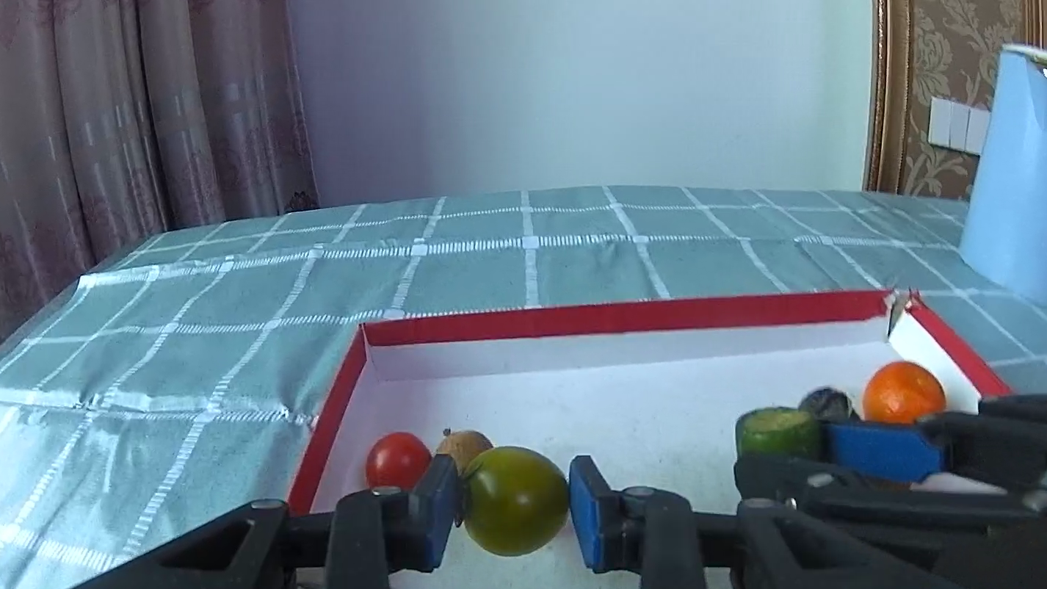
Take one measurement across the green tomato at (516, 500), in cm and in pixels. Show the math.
Physical span ≈ 3.1 cm
Opposite edges: (516, 446), (516, 556)
Span in the image = 556 - 446 = 110 px
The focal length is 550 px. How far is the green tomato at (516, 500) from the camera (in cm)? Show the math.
Distance from the camera = focal length · physical span / span in the image = 550 · 3.1 / 110 = 15.5 cm
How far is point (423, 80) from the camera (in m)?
1.08
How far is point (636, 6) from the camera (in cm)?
90.7
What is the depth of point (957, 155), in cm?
75.4
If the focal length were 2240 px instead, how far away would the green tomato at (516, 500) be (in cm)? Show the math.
Distance from the camera = focal length · physical span / span in the image = 2240 · 3.1 / 110 = 63.1 cm
